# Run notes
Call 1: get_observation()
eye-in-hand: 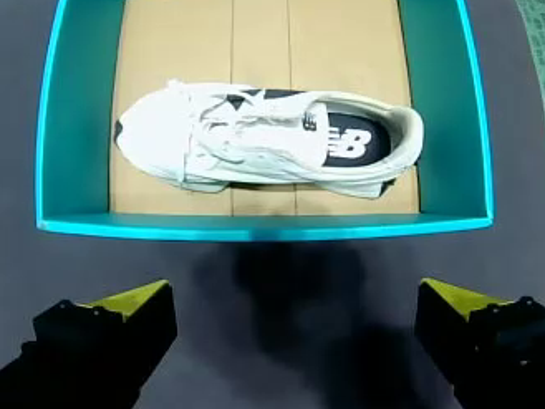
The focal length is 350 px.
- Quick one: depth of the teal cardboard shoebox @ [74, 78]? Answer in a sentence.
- The scene depth at the teal cardboard shoebox @ [74, 78] is 27.9 centimeters.
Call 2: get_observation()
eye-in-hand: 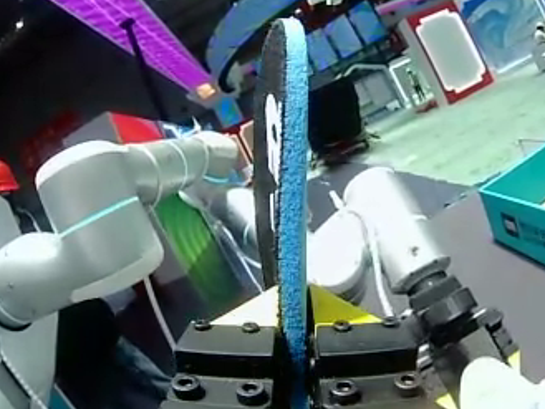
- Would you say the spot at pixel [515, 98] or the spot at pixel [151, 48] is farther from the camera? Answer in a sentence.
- Between the spot at pixel [515, 98] and the spot at pixel [151, 48], the greater distance from the camera belongs to the spot at pixel [151, 48].
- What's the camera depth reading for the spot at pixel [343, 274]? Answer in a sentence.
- Seen from the camera, the spot at pixel [343, 274] lies at a depth of 45.7 centimeters.
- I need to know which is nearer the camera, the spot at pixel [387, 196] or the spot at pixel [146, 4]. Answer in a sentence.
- Between the spot at pixel [146, 4] and the spot at pixel [387, 196], the nearer to the camera turns out to be the spot at pixel [387, 196].
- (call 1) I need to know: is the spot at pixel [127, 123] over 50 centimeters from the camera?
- nope
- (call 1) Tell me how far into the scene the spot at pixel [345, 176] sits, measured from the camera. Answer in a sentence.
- Measured from the camera, the spot at pixel [345, 176] is 28.5 centimeters away.
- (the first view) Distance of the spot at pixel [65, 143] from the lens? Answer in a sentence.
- The scene depth at the spot at pixel [65, 143] is 27.4 centimeters.
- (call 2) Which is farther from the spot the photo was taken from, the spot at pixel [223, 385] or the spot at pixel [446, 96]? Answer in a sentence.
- Depth comparison of the spot at pixel [223, 385] and the spot at pixel [446, 96]: the farther is the spot at pixel [446, 96].
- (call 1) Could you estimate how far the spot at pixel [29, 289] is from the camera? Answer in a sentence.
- The camera is separated from the spot at pixel [29, 289] by 37.7 centimeters.
